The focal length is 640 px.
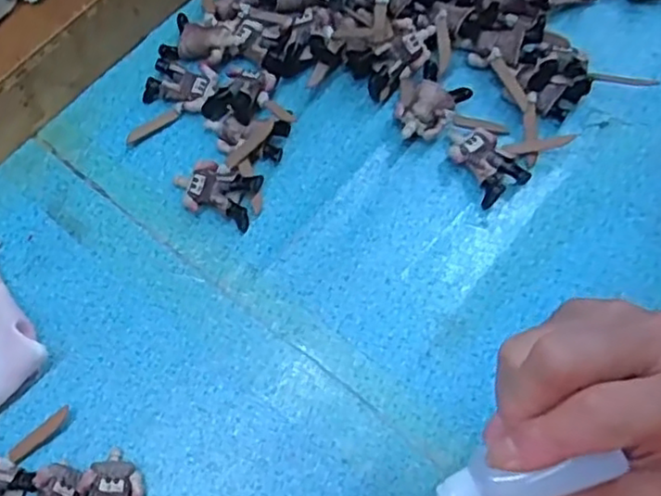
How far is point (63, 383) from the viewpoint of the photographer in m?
0.37

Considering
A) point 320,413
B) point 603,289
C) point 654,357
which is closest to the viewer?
point 654,357

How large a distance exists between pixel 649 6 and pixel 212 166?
361 millimetres

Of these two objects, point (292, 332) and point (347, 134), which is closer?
point (292, 332)

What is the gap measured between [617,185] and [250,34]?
27.8 cm

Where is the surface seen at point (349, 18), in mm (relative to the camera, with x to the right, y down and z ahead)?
(12, -170, 484)

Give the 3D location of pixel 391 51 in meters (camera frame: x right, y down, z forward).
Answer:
(0.040, -0.137, 0.461)

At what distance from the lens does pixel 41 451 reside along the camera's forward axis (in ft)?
1.17

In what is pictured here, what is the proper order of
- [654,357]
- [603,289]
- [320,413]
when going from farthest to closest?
[603,289] > [320,413] > [654,357]

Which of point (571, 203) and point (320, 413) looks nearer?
point (320, 413)

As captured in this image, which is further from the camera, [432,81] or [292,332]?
[432,81]

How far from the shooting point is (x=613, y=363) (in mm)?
239

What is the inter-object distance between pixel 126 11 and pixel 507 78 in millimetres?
281

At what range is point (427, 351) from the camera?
0.41m

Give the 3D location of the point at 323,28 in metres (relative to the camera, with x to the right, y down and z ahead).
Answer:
(-0.007, -0.159, 0.469)

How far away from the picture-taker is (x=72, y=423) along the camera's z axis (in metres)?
0.36

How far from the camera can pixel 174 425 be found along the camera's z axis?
37.1cm

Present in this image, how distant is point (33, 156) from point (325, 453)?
0.946 feet

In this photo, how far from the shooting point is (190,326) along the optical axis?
0.40 m

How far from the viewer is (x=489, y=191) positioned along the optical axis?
1.464ft

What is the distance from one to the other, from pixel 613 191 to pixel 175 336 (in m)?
0.31

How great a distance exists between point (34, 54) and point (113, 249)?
14.3 centimetres

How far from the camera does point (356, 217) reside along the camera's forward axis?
1.443ft
